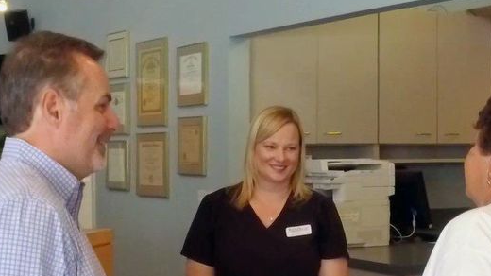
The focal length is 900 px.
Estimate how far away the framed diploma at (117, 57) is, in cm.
557.0
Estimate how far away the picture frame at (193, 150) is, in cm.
491.4
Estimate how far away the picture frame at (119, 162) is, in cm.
569.1
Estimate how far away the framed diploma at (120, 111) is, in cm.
559.8
